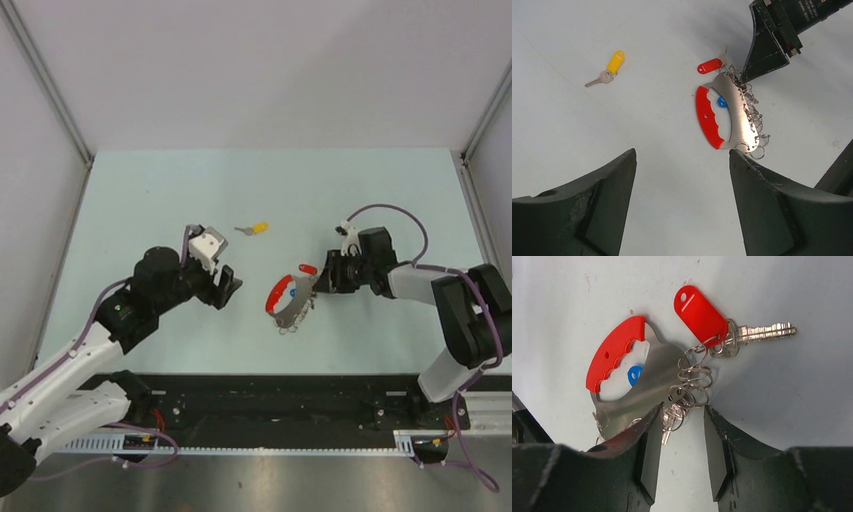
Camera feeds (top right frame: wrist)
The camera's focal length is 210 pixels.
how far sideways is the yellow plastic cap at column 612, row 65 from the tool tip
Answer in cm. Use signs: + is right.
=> -12.9
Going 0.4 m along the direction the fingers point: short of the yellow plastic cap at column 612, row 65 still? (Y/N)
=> N
